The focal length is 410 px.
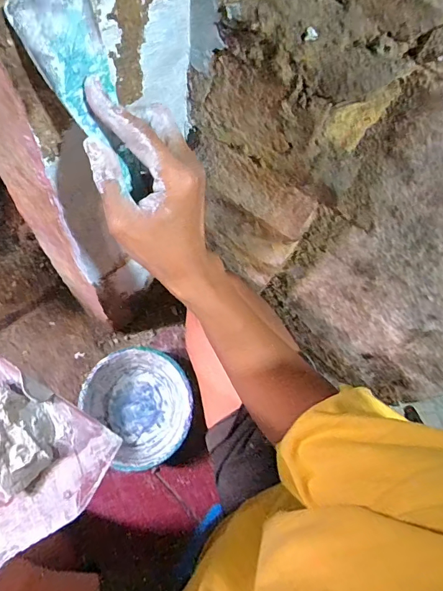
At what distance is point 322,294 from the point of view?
65.9 centimetres

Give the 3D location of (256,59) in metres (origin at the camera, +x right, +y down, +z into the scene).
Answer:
(0.030, -0.199, 0.323)

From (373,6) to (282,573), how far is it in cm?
40.6

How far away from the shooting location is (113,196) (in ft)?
0.835

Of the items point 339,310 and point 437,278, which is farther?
point 339,310

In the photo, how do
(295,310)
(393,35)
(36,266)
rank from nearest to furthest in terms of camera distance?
(393,35) < (295,310) < (36,266)

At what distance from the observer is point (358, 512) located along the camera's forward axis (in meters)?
0.301

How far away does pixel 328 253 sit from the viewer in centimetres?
57.0

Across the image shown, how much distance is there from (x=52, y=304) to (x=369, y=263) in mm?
671

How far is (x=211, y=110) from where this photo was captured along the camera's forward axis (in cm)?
40.3

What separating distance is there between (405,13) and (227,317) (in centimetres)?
25.1

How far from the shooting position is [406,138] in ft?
1.199

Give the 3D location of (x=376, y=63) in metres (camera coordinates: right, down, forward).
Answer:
(0.116, -0.177, 0.304)

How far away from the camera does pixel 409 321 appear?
22.36 inches

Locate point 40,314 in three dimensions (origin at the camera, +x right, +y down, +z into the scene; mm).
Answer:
(-408, 40, 877)

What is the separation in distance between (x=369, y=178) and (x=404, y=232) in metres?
0.073

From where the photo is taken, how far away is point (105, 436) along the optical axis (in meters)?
0.290

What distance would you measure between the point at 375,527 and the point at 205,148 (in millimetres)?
377

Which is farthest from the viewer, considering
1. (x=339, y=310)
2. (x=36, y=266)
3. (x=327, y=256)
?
(x=36, y=266)

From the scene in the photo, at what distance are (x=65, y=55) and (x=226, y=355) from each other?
10.17 inches

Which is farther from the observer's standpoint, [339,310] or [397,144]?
[339,310]

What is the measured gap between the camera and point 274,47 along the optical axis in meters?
0.303

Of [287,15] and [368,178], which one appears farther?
[368,178]
